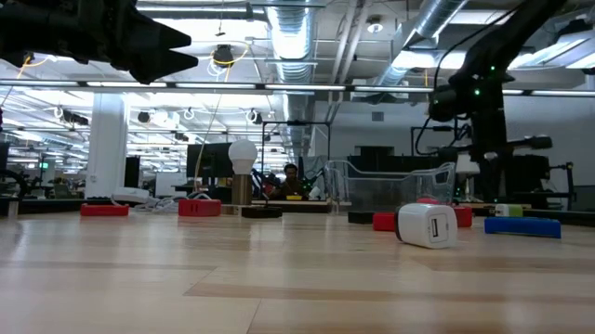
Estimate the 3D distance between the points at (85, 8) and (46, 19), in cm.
9.6
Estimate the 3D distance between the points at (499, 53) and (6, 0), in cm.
72.3
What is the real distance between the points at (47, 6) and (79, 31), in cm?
4.8
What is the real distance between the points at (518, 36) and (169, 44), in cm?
56.1
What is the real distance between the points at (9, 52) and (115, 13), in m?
0.146
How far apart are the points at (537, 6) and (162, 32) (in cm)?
57.7
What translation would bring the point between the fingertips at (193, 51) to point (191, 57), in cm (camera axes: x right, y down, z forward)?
-1.4, -0.2, 2.9
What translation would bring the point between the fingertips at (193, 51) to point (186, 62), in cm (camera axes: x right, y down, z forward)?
-2.0, 0.5, 2.8
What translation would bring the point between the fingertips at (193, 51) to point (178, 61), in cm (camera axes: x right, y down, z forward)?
-3.0, 0.4, 2.7
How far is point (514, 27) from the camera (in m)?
0.521
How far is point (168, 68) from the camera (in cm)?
42.9
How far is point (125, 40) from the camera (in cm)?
33.4
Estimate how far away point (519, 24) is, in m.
0.516
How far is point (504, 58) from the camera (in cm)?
54.7
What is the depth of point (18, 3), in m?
0.345
